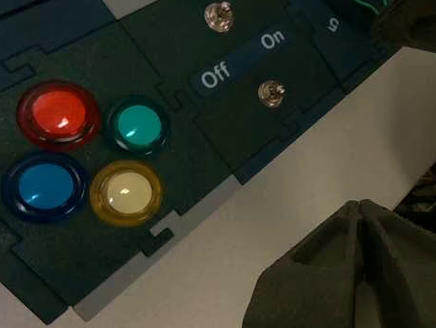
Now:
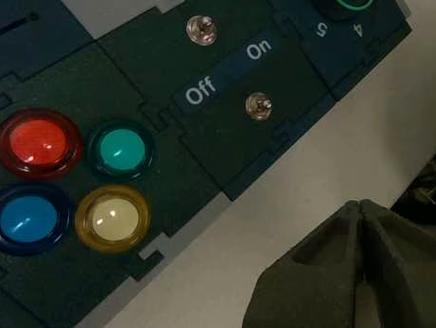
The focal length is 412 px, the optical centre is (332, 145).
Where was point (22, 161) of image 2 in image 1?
[42, 130]
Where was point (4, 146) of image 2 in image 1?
[26, 115]
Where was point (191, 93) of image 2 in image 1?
[206, 76]
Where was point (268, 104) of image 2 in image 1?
[281, 91]
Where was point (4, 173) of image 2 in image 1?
[24, 140]
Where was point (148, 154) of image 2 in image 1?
[163, 132]
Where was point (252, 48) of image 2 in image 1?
[266, 38]
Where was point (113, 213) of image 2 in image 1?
[126, 188]
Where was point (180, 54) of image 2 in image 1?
[197, 39]
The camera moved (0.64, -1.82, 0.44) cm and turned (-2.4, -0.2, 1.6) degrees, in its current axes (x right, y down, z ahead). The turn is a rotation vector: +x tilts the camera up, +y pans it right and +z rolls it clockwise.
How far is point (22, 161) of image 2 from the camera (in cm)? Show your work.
In image 1: (42, 130)
Lens distortion: too large to triangulate
Estimated depth ≈ 17.8 cm
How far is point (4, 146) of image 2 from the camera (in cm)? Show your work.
In image 1: (26, 115)
Lens distortion: too large to triangulate
Estimated depth ≈ 17.7 cm
